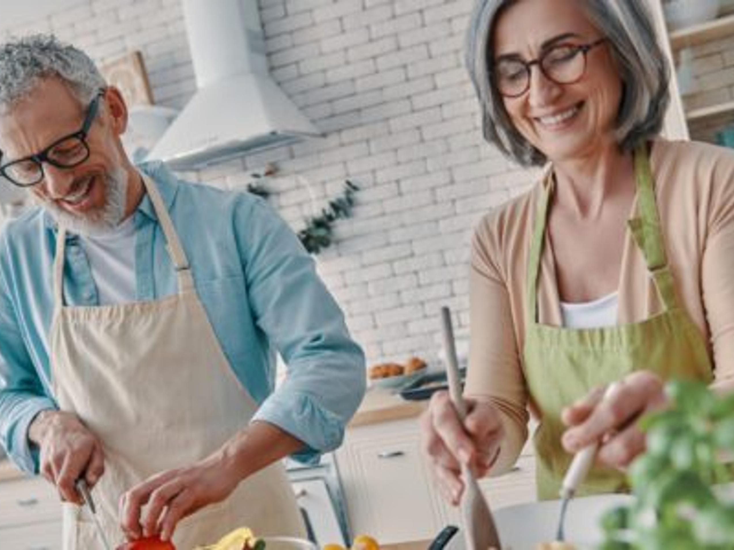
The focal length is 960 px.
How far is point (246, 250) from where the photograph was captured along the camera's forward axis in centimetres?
169

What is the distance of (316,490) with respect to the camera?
3.30 m

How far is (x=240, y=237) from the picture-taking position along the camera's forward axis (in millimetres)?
1703

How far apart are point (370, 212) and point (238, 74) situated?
74cm

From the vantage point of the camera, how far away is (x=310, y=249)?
3.88 metres

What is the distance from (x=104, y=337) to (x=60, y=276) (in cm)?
15

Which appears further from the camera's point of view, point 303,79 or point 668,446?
point 303,79

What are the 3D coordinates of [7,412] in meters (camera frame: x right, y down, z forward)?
(-0.66, 0.25, 1.80)

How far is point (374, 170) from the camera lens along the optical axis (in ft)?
12.7

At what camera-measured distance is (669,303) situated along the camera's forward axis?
4.42 ft

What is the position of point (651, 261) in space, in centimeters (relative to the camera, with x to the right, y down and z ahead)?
(41, -2, 136)

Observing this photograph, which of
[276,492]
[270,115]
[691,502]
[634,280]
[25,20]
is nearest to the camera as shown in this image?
[691,502]

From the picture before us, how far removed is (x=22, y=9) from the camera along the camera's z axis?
417cm

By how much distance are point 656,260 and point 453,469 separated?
0.44 metres

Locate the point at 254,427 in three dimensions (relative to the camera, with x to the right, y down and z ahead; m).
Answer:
(-0.17, 0.23, 1.45)

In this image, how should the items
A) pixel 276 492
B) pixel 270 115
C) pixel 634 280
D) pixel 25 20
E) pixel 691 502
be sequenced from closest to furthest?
pixel 691 502, pixel 634 280, pixel 276 492, pixel 270 115, pixel 25 20

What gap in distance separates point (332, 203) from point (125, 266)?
214 centimetres

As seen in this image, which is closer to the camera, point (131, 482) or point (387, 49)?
point (131, 482)

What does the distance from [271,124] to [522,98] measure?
7.08ft

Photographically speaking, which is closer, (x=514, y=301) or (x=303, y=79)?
(x=514, y=301)

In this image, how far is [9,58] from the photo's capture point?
158 cm

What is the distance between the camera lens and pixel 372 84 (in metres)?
3.84

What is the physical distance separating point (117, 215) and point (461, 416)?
2.72 feet
